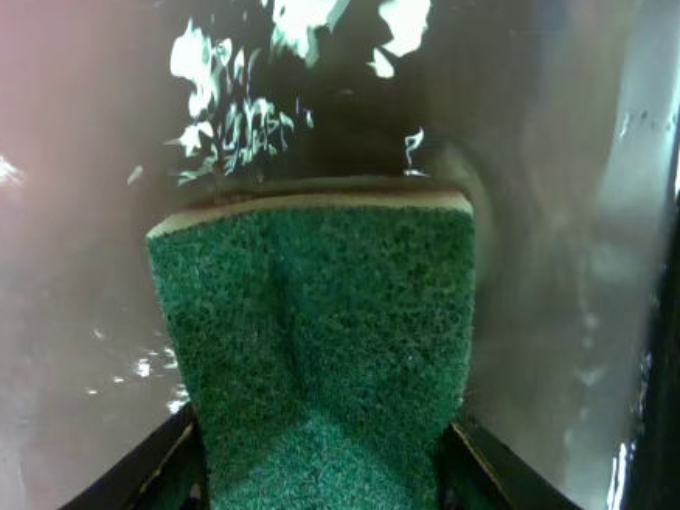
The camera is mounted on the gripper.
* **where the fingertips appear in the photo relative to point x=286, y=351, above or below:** below
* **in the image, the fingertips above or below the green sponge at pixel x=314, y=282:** below
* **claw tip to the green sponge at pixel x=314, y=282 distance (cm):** 3
